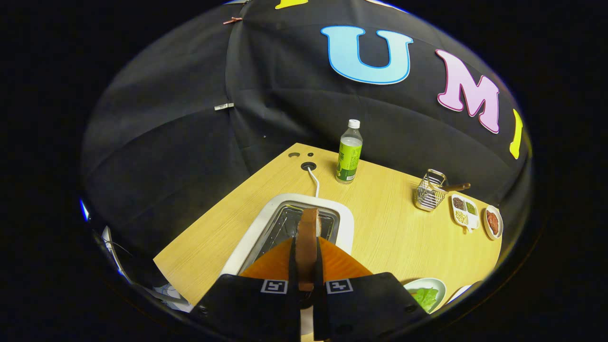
Query: Point <318, 140> is how far from the camera in millimeters?
Result: 680 mm, roughly.
Query: Estimate the distance between the camera and point <203, 102>. Use millimeters.
Result: About 502 mm from the camera.
Query: What is the distance between point <304, 98> and point <181, 175>, measured point to point in millimeters?
Result: Around 669 mm, point to point.
Query: From the camera, how far is point <251, 244> in millimeters?
Result: Somewhere near 144 mm.
